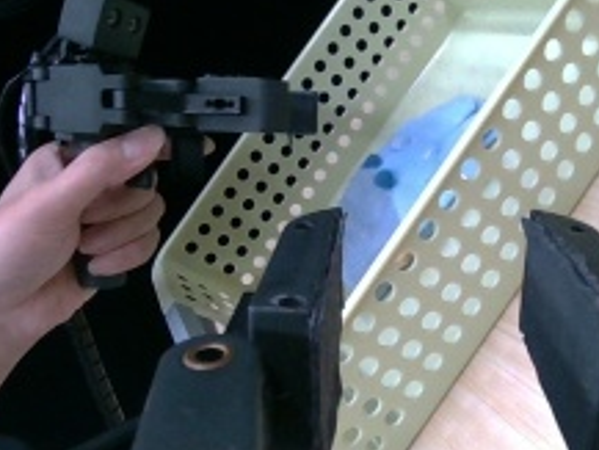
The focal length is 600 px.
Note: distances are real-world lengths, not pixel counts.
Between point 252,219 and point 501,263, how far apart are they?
20.3 centimetres

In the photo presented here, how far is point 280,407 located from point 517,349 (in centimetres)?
21.2

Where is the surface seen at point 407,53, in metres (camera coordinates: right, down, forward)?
(0.078, -0.123, 0.424)

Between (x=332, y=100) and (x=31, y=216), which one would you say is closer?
(x=31, y=216)

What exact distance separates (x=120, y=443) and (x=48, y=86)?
265 mm

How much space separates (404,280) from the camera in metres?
0.239

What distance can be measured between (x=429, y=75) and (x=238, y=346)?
0.385 metres

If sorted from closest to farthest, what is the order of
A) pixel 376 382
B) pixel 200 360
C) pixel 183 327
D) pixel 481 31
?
1. pixel 200 360
2. pixel 376 382
3. pixel 183 327
4. pixel 481 31

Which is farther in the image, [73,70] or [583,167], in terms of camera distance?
[73,70]

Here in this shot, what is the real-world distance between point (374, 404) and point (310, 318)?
0.201 metres

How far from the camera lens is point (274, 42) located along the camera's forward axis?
95.8cm

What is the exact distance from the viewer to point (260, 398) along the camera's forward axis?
0.063 meters

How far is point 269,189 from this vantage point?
417 millimetres

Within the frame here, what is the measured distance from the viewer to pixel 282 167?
0.416 meters

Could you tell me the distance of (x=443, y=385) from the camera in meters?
0.271

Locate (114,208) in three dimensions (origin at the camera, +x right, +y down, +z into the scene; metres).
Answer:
(-0.095, -0.009, 0.328)

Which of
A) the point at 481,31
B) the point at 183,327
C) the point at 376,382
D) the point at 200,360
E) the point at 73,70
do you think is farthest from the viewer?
the point at 481,31

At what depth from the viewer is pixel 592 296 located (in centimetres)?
7.2

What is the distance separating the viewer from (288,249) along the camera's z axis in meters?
0.088

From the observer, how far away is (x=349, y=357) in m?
0.242

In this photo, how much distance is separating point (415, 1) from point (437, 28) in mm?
27

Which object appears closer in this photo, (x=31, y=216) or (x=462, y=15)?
(x=31, y=216)

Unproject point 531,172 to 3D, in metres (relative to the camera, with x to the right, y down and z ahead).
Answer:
(0.101, -0.023, 0.252)
